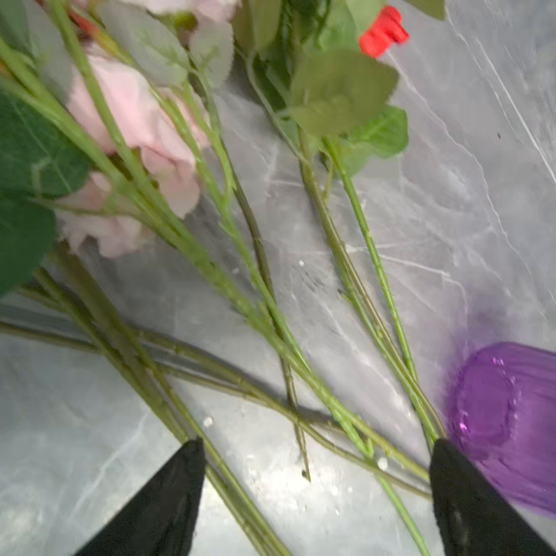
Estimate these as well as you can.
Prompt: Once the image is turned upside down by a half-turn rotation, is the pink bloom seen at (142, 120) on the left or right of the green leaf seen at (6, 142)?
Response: Left

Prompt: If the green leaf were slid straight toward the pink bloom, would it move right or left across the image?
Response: Right

